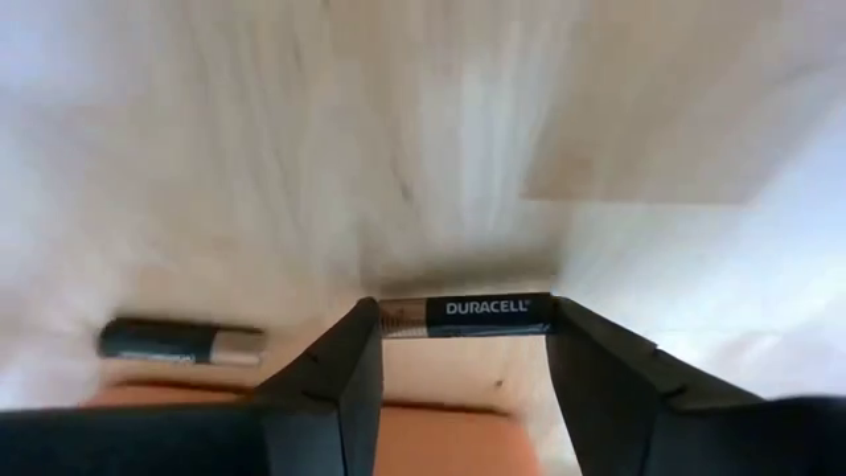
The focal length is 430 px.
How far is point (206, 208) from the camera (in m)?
0.079
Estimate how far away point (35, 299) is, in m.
0.106
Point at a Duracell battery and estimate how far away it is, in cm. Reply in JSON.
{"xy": [148, 339], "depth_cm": 11.1}
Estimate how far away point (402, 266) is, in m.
0.093
